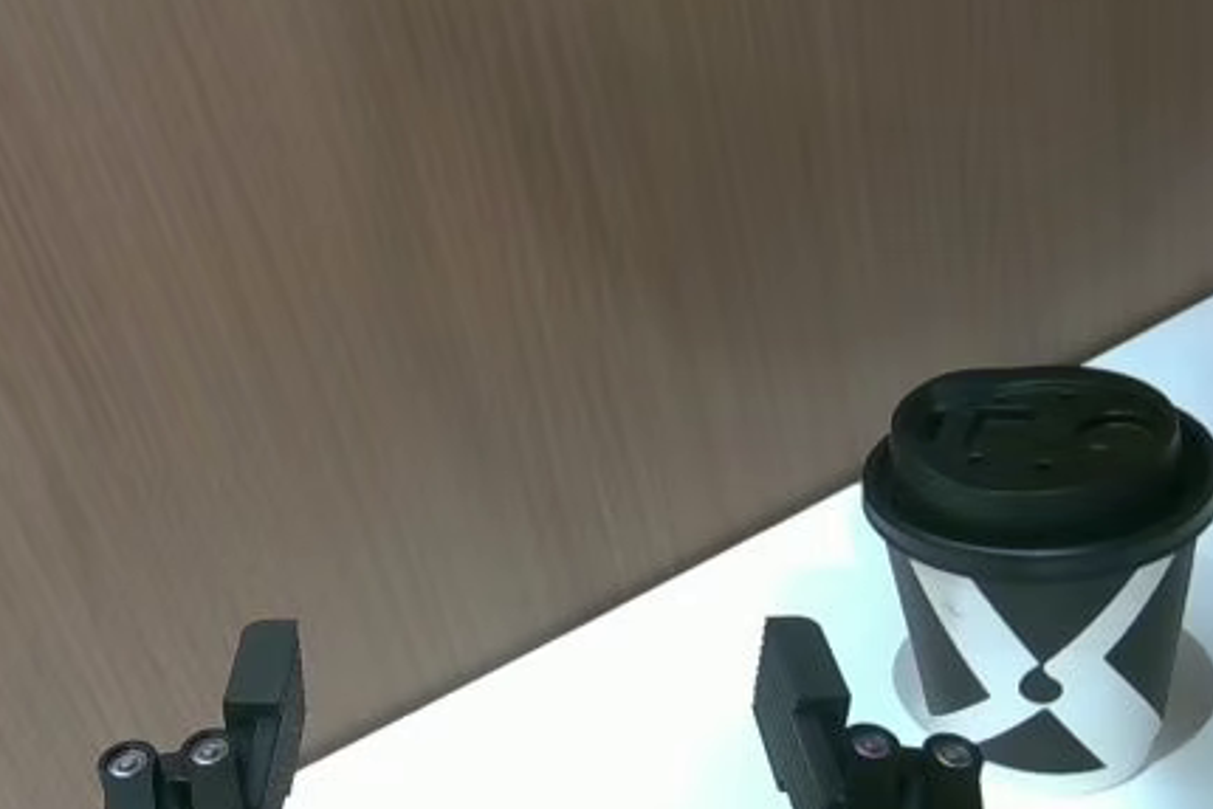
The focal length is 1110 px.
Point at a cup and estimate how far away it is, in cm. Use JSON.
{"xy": [1045, 565], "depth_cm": 27.4}
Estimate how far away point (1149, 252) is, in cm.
54.8
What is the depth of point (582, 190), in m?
0.406
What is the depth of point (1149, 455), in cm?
27.3
